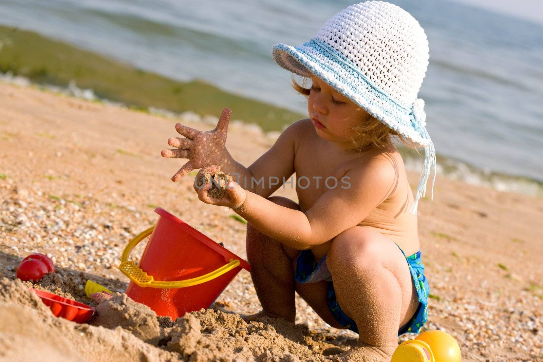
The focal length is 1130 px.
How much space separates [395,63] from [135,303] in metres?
1.47

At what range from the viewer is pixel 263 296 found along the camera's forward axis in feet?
17.8

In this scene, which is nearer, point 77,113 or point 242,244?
point 242,244

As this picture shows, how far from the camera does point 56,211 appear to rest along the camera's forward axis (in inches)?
268

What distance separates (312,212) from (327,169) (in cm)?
55

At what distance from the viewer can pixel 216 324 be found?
4.69m

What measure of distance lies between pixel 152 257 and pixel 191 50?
22134mm

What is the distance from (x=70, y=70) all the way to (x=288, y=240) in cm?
1621

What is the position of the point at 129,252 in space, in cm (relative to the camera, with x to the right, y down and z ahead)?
(-65, 33, 520)

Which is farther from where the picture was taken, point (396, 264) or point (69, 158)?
point (69, 158)

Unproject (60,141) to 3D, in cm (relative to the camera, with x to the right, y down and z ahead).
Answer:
(-183, -34, 977)

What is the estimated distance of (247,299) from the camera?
244 inches

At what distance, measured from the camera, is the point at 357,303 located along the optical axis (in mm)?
4574

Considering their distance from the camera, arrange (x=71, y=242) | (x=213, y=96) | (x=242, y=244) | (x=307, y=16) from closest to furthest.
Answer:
(x=71, y=242) < (x=242, y=244) < (x=213, y=96) < (x=307, y=16)

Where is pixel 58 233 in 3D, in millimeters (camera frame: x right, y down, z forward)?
(-1206, 297, 6375)

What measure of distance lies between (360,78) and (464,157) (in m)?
16.5

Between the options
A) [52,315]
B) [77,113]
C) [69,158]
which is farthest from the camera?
[77,113]

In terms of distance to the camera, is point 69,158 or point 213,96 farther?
point 213,96

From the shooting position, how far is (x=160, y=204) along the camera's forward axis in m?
8.15

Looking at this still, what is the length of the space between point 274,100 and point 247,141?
701 centimetres

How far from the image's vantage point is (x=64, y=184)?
7.88 meters

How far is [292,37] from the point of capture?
32906mm

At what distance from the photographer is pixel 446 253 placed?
930 centimetres
